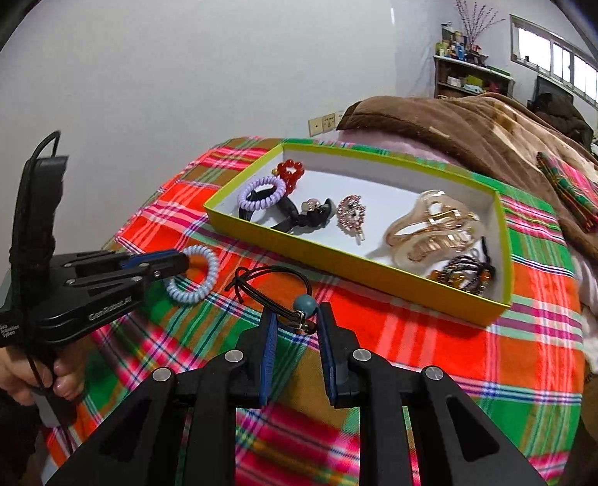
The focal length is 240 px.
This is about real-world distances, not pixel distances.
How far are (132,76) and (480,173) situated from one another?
96.1cm

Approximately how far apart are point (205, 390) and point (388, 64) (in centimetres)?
172.4

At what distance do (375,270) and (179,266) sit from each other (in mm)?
158

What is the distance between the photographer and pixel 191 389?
0.205 feet

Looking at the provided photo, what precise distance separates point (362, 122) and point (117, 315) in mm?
482

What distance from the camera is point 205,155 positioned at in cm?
40.5

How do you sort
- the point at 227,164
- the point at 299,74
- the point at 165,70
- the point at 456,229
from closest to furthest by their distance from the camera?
the point at 456,229 < the point at 227,164 < the point at 165,70 < the point at 299,74

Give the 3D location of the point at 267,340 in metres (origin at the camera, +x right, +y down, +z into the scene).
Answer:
(-0.012, 0.039, 0.088)

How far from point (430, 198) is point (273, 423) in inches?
7.56

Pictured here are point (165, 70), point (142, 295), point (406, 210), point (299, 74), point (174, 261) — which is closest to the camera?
point (142, 295)

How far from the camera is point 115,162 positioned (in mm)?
611

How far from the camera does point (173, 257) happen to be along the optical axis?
18.3 cm

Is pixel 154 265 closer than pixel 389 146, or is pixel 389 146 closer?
pixel 154 265

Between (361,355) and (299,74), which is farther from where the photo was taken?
(299,74)

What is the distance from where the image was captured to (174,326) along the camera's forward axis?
0.169 meters

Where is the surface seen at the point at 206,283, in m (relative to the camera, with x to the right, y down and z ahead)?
(-0.077, 0.034, 0.187)

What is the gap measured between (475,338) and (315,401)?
0.121 meters

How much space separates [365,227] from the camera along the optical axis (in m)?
0.215

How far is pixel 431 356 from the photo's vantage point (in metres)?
0.126

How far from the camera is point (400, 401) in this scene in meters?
0.053

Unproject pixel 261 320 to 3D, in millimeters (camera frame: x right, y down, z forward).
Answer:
(-17, 34, 101)

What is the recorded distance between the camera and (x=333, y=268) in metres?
0.177

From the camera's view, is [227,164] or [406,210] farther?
[227,164]
